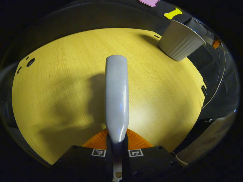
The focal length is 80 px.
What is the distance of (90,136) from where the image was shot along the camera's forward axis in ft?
0.39

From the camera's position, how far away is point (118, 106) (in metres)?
0.10

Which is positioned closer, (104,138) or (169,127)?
(104,138)

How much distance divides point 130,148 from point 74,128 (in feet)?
0.35

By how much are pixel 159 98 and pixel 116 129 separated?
14.0 centimetres

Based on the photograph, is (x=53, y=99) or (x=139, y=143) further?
(x=53, y=99)

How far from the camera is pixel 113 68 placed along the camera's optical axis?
0.11m

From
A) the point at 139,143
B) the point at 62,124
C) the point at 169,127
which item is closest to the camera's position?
the point at 139,143

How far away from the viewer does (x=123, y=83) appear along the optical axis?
0.338ft

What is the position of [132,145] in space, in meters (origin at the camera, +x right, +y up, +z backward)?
(0.014, -0.076, -0.077)

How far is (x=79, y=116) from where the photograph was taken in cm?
12.8

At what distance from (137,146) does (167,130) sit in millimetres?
140

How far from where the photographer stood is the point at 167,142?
14.9 centimetres

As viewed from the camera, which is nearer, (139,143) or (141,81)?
(139,143)

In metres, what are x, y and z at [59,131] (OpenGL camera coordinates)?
(-0.121, -0.091, -0.105)

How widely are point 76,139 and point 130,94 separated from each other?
151 millimetres

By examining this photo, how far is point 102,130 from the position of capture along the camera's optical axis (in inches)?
5.11

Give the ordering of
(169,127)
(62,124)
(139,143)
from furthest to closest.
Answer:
(169,127)
(62,124)
(139,143)

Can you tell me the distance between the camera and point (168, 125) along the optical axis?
0.546 feet

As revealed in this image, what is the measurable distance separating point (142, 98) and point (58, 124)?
189 millimetres

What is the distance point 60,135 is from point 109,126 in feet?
0.38

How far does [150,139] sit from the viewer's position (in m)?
0.14

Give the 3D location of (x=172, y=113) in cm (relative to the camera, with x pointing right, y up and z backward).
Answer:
(13.7, -6.8, -17.9)
